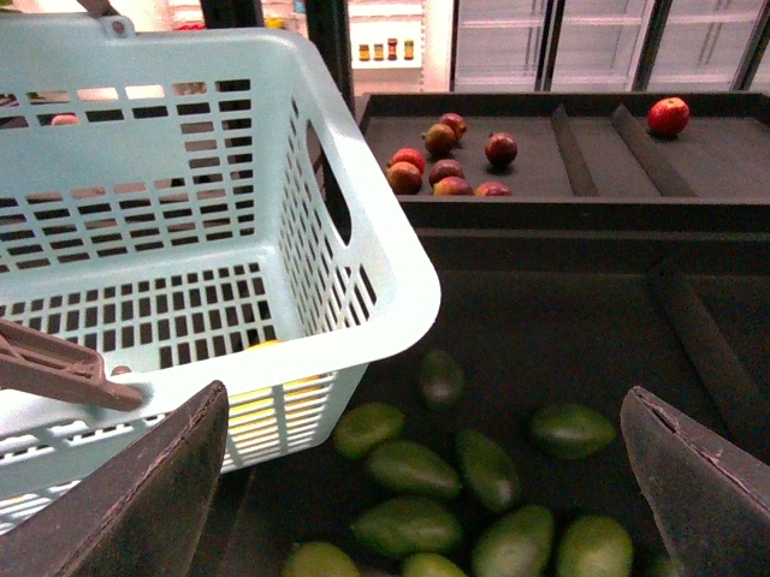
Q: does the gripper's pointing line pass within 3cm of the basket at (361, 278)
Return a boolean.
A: false
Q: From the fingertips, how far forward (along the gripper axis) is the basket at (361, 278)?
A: approximately 14.7cm
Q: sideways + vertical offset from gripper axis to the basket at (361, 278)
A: 2.1cm to the left / 5.0cm down
